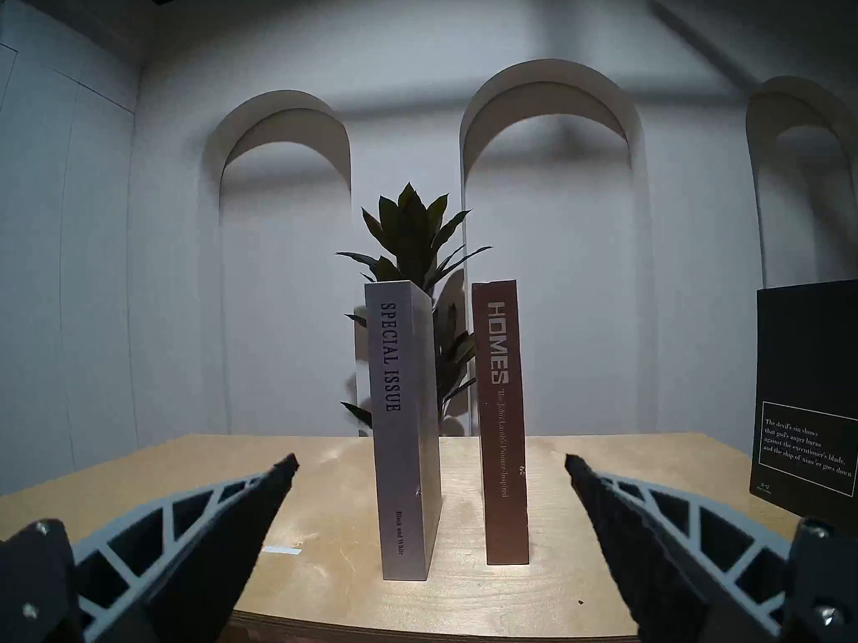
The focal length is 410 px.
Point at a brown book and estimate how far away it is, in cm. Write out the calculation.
Position in the image: (501, 416)
Edges: (493, 282), (509, 564)
Span in the image = √((509 - 493)² + (564 - 282)²) = 282 px
Physical span ≈ 26.9 cm
Depth = focal length × physical span / span in the image = 410 × 26.9 / 282 = 39.1 cm
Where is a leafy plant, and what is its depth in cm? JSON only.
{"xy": [412, 229], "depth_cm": 144.0}
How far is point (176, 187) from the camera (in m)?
1.856
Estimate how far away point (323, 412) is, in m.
2.009
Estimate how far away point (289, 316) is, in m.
2.014
